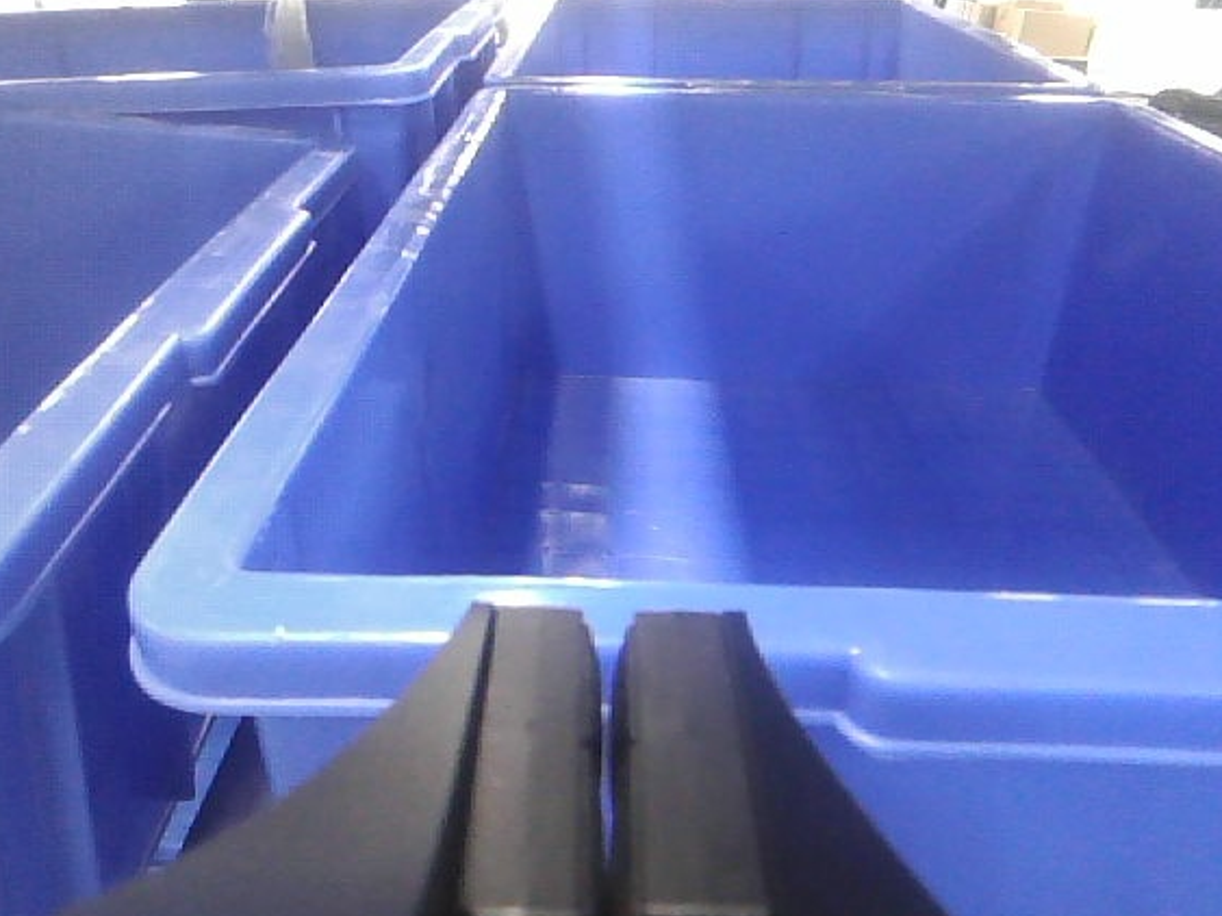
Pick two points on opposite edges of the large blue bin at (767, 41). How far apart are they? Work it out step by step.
Physical span ≈ 33.9 cm
Edges: (513, 38), (1015, 44)
Apparent span = √((1015 - 513)² + (44 - 38)²) = 502 px
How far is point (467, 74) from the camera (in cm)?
57.0
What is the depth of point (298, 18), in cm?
71.9
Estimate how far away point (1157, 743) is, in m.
0.156
